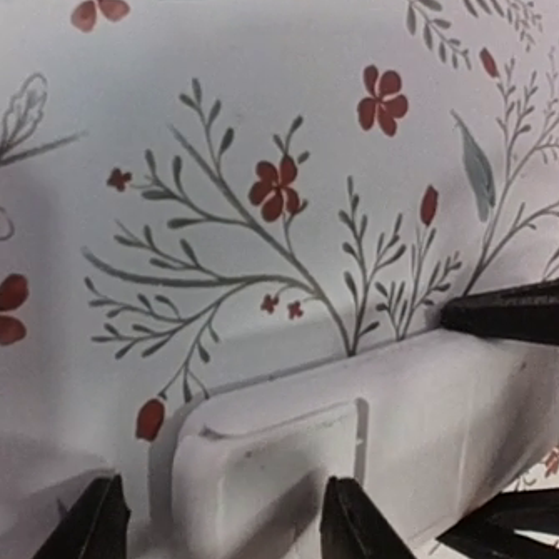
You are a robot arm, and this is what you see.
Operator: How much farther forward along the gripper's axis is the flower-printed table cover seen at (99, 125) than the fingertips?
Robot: Around 1.1in to go.
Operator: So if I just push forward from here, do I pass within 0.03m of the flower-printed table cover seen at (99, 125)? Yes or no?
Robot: no
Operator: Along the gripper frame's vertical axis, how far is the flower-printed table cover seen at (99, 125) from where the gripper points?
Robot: Move the gripper 2.4in up.
